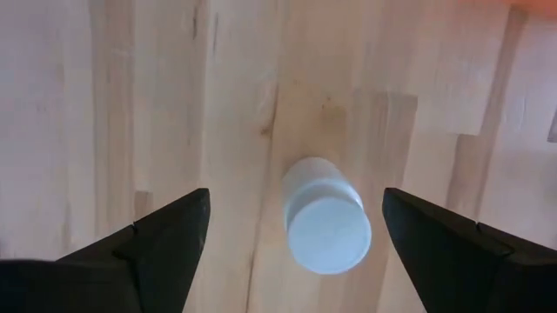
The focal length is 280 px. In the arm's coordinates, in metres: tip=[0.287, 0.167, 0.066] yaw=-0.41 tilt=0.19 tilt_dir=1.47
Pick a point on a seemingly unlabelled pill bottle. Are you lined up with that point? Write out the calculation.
Seemingly unlabelled pill bottle: at (325, 215)
Spot straight below the gripper: (302, 190)
Gap right in the picture: about 0.009 m
Gap up in the picture: about -0.007 m
Picture right, in the arm's axes = (cos(yaw), sin(yaw)) = (cos(-0.41), sin(-0.41)) = (0.917, -0.399)
Picture up, in the arm's axes = (-sin(yaw), cos(yaw)) = (0.399, 0.917)
Move = gap right * picture right + gap up * picture up = 0.009 * (0.917, -0.399) + (-0.007) * (0.399, 0.917) = (0.005, -0.010) m
New position = tip + move = (0.287, 0.167) + (0.005, -0.010) = (0.292, 0.157) m
Length of the move = sqrt(0.005^2 + (-0.010)^2) = 0.011 m
Lined up (within 0.02 m)? 0.011 < 0.02, so yes
